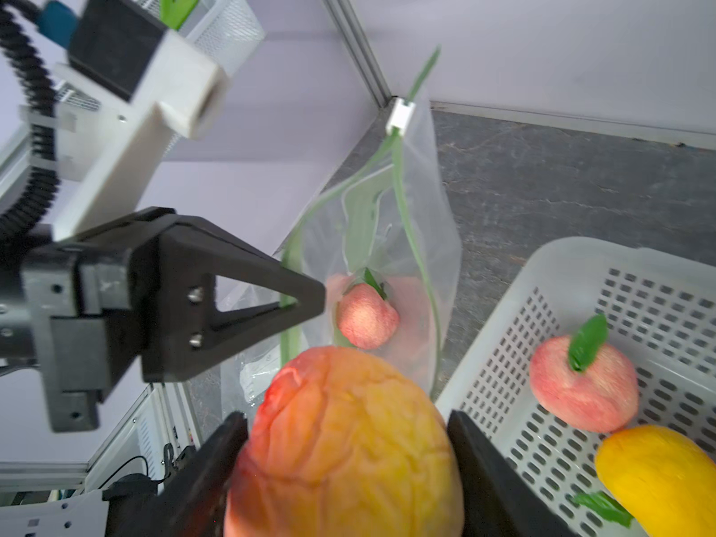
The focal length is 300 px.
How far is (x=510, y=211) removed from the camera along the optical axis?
417 millimetres

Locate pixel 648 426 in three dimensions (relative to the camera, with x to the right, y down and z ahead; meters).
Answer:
(0.218, 0.111, 0.240)

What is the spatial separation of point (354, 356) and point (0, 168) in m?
0.580

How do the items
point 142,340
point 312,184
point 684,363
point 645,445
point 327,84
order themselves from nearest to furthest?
1. point 142,340
2. point 645,445
3. point 684,363
4. point 327,84
5. point 312,184

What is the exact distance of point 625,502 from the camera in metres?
0.220

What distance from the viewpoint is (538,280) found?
0.272 meters

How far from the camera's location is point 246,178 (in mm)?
598

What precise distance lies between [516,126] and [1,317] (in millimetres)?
568

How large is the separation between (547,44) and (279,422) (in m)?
0.512

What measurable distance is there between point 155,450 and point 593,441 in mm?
673

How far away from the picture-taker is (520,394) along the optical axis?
31.3cm

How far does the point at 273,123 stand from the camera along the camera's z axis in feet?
1.918

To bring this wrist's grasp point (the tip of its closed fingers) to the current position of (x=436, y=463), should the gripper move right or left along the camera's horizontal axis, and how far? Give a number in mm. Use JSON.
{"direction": "right", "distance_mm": 23}

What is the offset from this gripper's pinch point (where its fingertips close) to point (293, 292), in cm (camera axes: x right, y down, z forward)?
(-2.8, -3.7, 5.1)

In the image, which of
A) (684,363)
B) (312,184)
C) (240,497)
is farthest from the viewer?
(312,184)

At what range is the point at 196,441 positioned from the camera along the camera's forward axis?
516mm

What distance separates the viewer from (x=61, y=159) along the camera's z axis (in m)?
0.110

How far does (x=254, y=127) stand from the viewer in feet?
1.861

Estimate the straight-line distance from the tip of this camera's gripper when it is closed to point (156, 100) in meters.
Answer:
0.126

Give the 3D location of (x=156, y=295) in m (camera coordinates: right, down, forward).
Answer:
(-0.082, 0.010, 0.118)

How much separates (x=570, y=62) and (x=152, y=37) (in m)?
0.481

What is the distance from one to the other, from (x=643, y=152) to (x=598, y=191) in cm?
6.4

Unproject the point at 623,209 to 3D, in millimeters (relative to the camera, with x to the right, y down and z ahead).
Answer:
(298, -63, 354)

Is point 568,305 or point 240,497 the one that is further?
point 568,305

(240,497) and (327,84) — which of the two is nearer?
(240,497)

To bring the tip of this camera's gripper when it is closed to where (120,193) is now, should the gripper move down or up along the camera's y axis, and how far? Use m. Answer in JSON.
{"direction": "up", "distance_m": 0.077}

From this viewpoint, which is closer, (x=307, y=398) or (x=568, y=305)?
(x=307, y=398)
